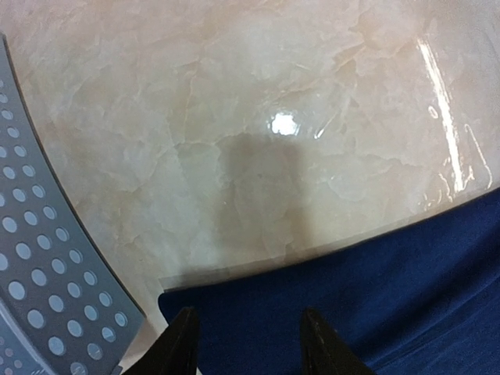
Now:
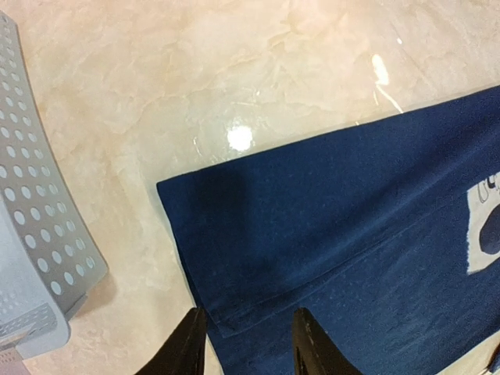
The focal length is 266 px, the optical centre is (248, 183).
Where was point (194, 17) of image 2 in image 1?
[223, 22]
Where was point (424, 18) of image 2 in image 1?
out of view
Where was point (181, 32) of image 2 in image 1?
[205, 45]
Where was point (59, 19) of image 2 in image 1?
[50, 33]
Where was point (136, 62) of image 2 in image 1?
[144, 92]
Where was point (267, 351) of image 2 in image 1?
out of view
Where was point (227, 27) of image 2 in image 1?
[272, 37]
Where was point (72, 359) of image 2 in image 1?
out of view
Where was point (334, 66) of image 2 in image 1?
[422, 100]
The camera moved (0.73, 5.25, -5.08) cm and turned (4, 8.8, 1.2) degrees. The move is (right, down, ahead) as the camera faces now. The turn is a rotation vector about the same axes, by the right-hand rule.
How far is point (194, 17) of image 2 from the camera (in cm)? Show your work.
Match in image 1: (223, 22)
Lens distortion: too large to triangulate
Estimated depth ≈ 17.8 cm
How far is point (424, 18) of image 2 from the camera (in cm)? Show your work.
Match in image 1: out of view, so can't triangulate
Estimated depth ≈ 18.9 cm
